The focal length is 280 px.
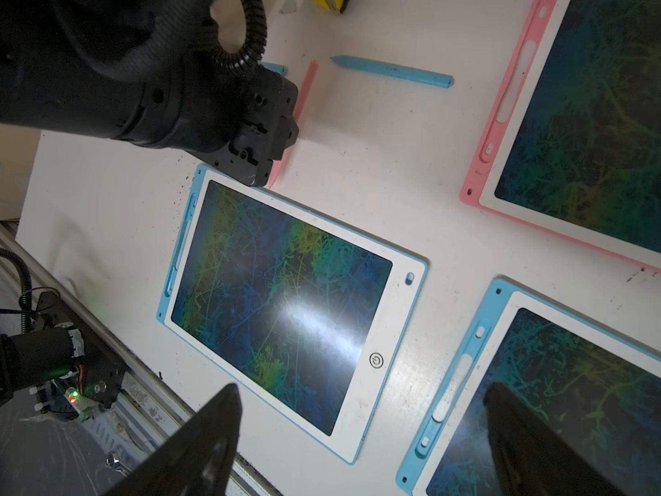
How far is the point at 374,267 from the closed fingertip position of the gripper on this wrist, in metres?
0.16

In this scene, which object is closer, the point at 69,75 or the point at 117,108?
the point at 69,75

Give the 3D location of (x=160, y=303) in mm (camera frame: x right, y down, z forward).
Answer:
(-212, 65, 371)

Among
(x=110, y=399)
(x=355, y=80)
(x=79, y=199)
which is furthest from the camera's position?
(x=79, y=199)

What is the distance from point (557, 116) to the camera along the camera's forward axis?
190 millimetres

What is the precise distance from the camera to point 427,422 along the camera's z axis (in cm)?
22.9

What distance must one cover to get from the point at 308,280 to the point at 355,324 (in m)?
0.06

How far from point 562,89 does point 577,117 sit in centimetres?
2.3

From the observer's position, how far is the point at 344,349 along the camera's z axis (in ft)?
0.86

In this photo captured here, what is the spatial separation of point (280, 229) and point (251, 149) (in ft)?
0.35

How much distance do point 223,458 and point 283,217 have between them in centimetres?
22.1

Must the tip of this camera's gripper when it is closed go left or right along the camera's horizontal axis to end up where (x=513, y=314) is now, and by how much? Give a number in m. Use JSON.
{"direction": "right", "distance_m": 0.131}

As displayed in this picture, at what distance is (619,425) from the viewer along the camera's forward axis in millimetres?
173

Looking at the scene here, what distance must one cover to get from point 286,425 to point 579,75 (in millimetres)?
378

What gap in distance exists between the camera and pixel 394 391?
24.2cm

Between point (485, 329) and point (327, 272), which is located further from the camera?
point (327, 272)

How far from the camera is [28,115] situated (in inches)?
5.02

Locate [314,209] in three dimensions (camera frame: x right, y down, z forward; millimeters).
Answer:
(-14, -36, 279)

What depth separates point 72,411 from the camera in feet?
1.45

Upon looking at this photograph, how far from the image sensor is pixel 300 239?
0.930ft

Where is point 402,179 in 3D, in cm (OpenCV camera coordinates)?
(6.5, -5.7, 24.2)

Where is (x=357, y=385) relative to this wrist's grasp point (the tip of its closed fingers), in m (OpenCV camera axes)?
(0.016, 0.068, 0.161)

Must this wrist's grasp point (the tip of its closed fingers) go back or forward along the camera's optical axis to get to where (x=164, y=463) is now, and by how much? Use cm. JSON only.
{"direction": "back", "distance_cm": 2.6}

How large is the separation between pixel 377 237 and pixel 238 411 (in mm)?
179

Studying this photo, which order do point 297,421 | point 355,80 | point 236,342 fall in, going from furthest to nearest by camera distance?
1. point 236,342
2. point 297,421
3. point 355,80

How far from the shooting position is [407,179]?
9.44 inches

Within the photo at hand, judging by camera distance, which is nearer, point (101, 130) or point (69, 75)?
point (69, 75)
